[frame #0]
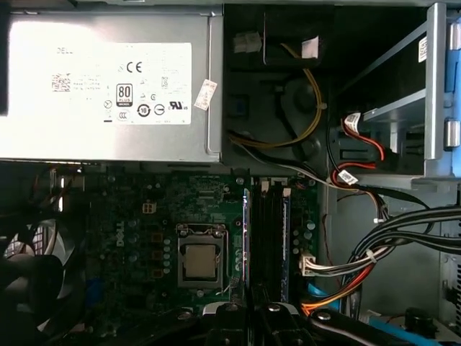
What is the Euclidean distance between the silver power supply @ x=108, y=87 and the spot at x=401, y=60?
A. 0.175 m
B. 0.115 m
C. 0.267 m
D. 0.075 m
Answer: A.
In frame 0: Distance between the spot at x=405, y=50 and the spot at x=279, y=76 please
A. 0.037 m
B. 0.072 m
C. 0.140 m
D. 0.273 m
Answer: C.
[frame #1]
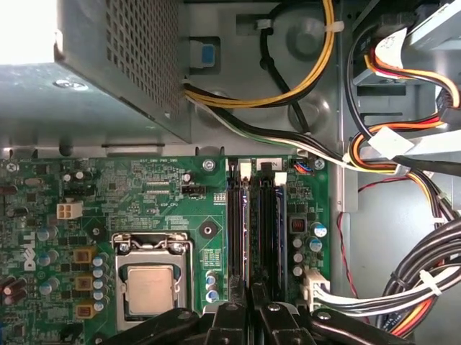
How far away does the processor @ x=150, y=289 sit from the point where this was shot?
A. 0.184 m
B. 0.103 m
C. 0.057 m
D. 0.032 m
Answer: A.
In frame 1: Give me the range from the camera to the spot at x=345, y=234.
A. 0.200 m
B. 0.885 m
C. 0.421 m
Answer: A.
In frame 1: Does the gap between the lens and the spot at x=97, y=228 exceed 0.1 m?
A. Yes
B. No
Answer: A.
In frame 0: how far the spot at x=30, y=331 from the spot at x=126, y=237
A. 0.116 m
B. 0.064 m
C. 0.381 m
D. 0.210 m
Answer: A.
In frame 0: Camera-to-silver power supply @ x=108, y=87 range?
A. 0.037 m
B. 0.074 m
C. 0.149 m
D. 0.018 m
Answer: C.
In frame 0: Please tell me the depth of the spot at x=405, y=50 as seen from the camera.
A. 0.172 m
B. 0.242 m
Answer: A.
